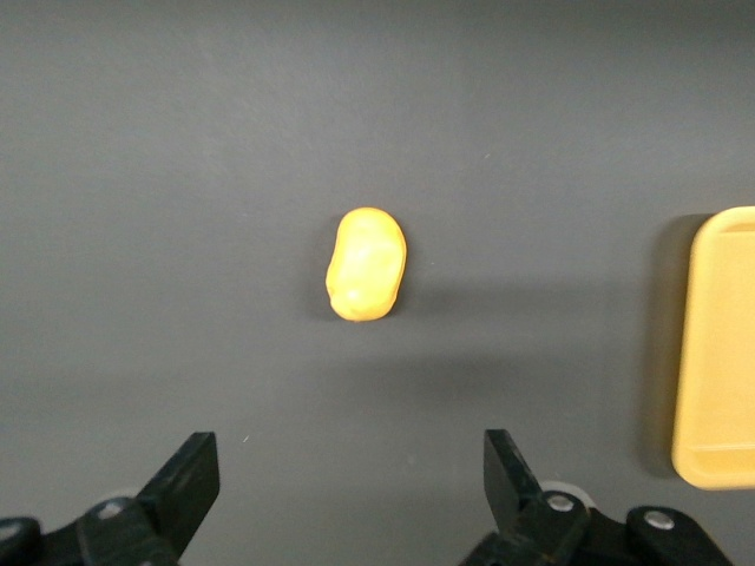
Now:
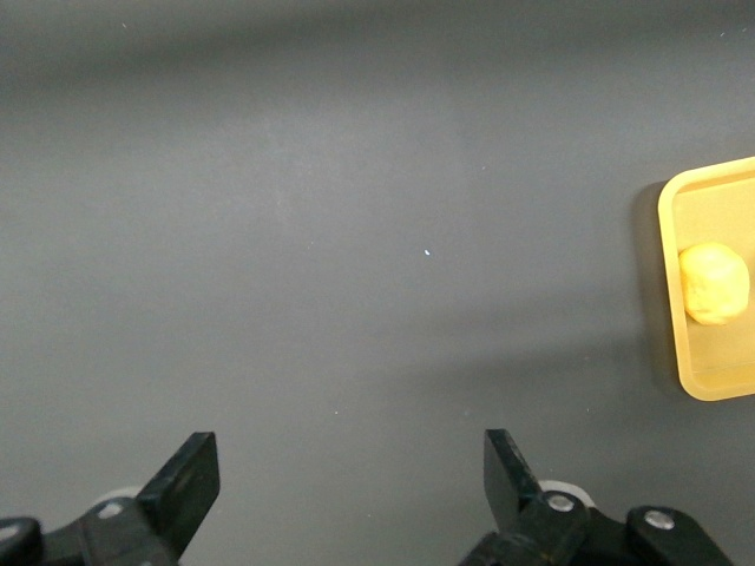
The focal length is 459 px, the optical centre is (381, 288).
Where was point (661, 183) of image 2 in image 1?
[700, 216]
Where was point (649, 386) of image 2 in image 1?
[634, 457]
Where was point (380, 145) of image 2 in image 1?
[357, 99]
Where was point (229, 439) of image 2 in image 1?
[95, 456]
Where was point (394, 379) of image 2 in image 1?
[327, 408]
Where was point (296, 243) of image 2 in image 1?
[222, 212]
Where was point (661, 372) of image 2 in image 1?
[651, 443]
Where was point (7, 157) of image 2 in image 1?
out of view
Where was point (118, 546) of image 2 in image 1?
on the gripper
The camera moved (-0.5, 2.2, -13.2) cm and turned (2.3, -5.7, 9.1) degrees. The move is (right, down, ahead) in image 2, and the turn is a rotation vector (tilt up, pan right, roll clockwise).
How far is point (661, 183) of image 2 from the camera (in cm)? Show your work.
In image 1: (700, 216)
Lens distortion: small
Corrected for the turn = (700, 216) rotated by (-2.3, 5.7, -9.1) degrees = (754, 173)
Parallax in x = 754 - 661 = 93 px
Pixels from centre = 754 - 381 = 373 px
Depth = (focal length * move right - pixels from centre * move ahead) / parallax = (459 * (-0.5) - 373 * (-13.2)) / 93 = (-229.5 - (-4923.6)) / 93 = 4694.1 / 93 = 50.5 cm
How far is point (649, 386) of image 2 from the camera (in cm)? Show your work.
In image 1: (634, 457)
Lens distortion: small
Corrected for the turn = (634, 457) rotated by (-2.3, 5.7, -9.1) degrees = (729, 441)
Parallax in x = 729 - 649 = 80 px
Pixels from centre = 729 - 381 = 348 px
Depth = (focal length * move right - pixels from centre * move ahead) / parallax = (459 * (-0.5) - 348 * (-13.2)) / 80 = (-229.5 - (-4593.6)) / 80 = 4364.1 / 80 = 54.6 cm
